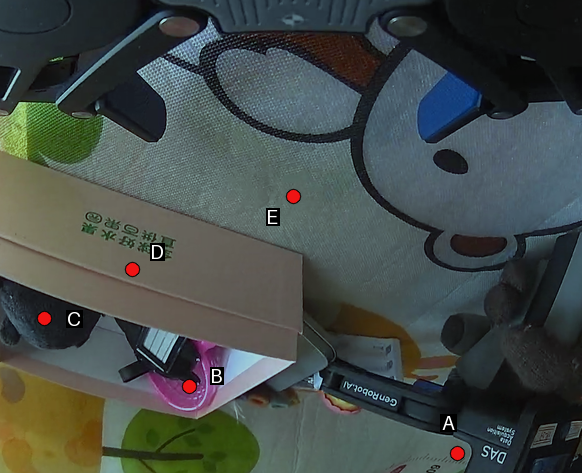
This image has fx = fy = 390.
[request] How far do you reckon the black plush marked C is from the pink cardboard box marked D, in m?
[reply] about 0.07 m
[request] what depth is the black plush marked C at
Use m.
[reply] about 0.18 m
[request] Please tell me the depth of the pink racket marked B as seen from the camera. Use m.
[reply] about 0.31 m
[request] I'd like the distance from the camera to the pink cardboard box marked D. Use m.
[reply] about 0.17 m
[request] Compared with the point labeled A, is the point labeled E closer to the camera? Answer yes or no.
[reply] yes
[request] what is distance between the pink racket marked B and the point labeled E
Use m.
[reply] about 0.20 m
